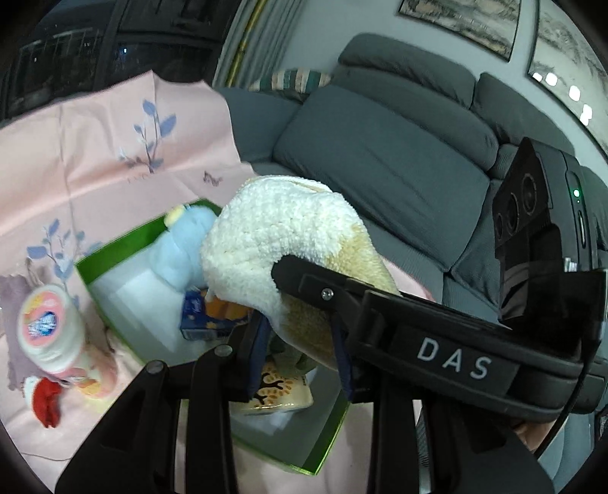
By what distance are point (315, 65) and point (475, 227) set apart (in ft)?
3.392

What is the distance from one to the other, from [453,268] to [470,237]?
10.8cm

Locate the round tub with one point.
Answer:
[48,323]

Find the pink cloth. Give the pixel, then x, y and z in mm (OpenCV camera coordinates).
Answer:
[114, 152], at (-398, -204, 335)

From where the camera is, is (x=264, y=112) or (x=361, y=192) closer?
(x=361, y=192)

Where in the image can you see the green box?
(324, 450)

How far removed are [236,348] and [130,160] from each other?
1.660 feet

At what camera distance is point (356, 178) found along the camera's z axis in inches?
23.78

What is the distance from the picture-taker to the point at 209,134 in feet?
1.671

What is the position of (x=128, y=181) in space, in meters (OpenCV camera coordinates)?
(-0.372, -0.145, 0.373)

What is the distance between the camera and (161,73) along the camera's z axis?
2.442ft

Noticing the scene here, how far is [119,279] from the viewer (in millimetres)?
209

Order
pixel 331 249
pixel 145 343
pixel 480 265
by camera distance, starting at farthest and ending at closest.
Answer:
1. pixel 480 265
2. pixel 145 343
3. pixel 331 249

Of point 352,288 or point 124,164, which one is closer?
point 352,288

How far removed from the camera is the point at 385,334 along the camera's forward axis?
63mm

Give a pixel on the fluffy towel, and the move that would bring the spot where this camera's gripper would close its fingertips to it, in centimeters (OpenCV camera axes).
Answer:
(274,232), offset (-1.3, -4.3, -2.5)

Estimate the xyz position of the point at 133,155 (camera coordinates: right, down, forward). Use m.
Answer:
(-0.366, -0.201, 0.369)

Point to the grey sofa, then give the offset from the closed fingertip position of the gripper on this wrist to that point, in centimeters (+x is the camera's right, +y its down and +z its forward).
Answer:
(380, 152), offset (21.7, -31.1, 46.6)

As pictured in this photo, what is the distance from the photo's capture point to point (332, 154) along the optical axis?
25.01 inches

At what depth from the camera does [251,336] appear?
0.085 meters

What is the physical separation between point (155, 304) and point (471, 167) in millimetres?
829

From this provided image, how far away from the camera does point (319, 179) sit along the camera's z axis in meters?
0.646
